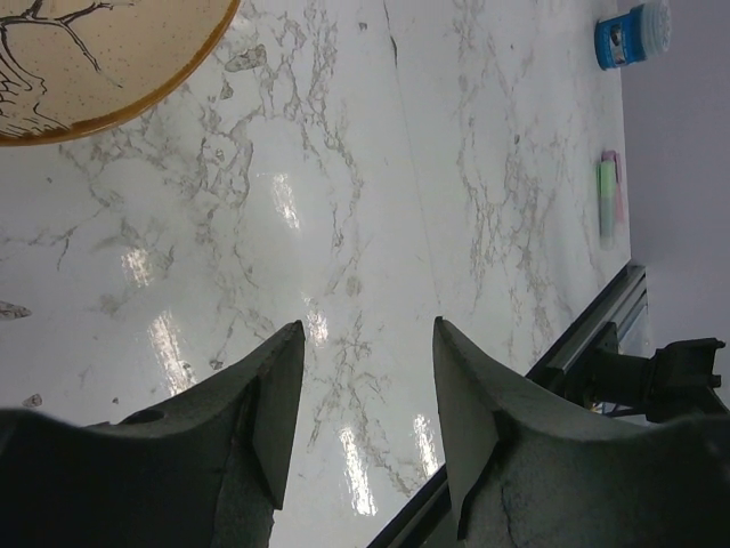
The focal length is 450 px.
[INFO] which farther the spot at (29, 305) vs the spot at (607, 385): The spot at (607, 385).
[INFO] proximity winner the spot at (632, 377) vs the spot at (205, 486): The spot at (205, 486).
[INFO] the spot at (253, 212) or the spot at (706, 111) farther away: The spot at (706, 111).
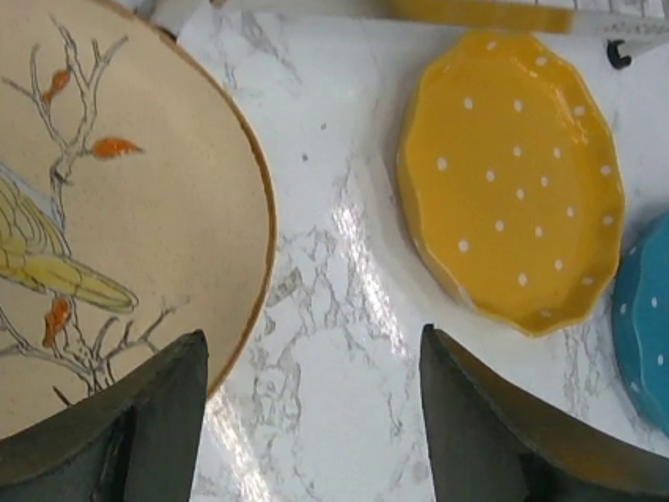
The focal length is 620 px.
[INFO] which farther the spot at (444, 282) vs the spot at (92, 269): The spot at (444, 282).
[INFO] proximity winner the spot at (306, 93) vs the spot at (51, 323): The spot at (51, 323).
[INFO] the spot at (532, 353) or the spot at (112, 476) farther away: The spot at (532, 353).
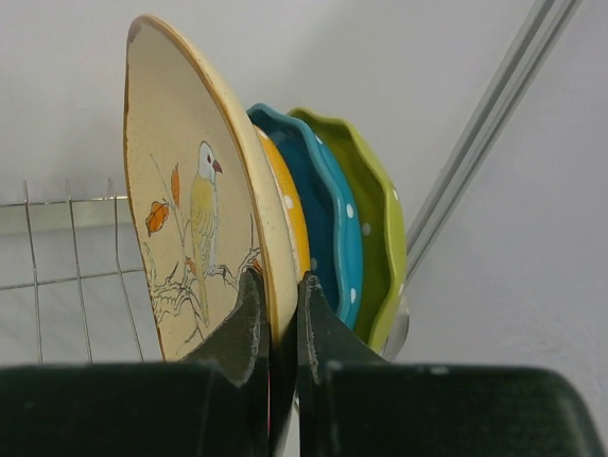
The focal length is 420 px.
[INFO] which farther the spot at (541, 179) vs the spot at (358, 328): The spot at (541, 179).
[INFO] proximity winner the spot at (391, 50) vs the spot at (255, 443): The spot at (255, 443).
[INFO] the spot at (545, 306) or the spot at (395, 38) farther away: The spot at (545, 306).
